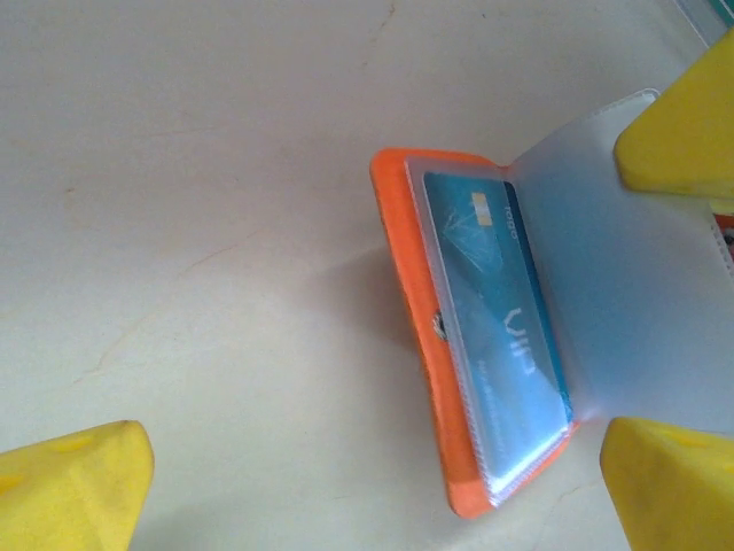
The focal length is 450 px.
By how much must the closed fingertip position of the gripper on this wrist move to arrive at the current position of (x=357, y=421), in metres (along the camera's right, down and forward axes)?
(-0.005, 0.014, 0.057)

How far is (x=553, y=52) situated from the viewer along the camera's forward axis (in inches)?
8.17

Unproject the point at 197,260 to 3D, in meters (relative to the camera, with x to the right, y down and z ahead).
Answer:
(-0.056, -0.005, 0.149)

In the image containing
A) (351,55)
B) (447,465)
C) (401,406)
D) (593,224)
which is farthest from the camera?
(351,55)

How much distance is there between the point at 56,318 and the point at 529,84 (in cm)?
20.4

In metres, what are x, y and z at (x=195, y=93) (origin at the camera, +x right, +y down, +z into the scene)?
(-0.062, -0.065, 0.161)

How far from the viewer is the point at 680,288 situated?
11.1 cm

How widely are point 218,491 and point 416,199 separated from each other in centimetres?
10.5

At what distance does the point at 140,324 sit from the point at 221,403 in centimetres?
3.6

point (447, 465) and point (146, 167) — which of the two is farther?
point (146, 167)

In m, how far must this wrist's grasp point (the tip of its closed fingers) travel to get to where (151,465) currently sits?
0.048

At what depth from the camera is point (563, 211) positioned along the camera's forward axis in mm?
140

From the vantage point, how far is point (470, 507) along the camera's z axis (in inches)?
4.39

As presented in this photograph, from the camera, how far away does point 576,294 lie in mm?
136

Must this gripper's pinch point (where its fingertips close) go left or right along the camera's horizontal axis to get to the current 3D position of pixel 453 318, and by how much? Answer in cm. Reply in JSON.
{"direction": "right", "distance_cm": 2.1}

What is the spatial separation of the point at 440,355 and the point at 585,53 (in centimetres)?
18.1

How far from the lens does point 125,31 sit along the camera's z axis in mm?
159

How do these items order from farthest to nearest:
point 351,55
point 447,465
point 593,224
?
1. point 351,55
2. point 593,224
3. point 447,465

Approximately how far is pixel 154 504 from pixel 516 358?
0.376 ft

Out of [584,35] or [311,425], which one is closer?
[311,425]

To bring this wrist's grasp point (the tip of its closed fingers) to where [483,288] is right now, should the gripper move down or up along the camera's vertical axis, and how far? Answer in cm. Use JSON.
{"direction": "up", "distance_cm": 3.1}

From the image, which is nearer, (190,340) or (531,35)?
(190,340)

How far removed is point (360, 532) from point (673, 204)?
0.433 feet

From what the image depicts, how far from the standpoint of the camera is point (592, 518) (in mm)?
164

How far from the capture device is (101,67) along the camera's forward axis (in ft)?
0.506

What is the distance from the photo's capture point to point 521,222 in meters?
0.156

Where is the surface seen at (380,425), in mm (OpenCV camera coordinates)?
(4, 51, 152)
